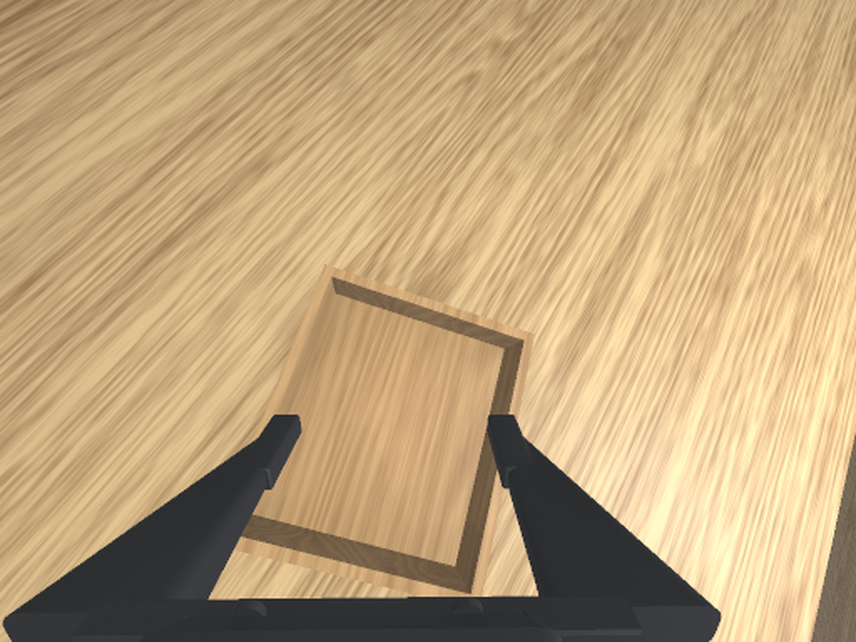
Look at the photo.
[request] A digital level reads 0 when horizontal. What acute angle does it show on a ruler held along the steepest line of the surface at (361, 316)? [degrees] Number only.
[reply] 0
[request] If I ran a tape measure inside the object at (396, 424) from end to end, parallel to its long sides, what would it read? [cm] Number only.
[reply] 11
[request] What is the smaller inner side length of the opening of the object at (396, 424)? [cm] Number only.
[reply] 9
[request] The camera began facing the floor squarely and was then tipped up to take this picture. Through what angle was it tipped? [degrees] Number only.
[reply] 17
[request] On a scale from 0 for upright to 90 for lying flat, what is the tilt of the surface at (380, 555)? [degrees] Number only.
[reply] 1
